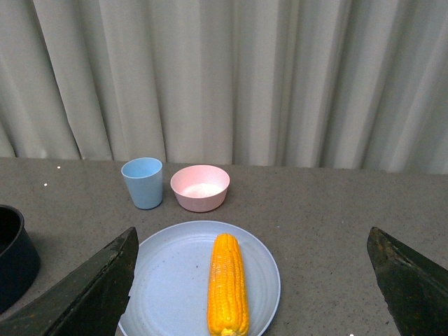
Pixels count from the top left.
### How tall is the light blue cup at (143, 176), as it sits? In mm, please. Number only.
83

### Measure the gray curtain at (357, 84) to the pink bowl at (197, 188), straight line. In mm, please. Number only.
415

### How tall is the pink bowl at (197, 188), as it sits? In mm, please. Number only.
44

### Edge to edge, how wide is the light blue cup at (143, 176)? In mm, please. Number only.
66

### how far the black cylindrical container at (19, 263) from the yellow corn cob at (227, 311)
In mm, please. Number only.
298

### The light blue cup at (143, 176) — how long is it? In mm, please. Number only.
103

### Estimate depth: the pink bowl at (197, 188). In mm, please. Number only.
609

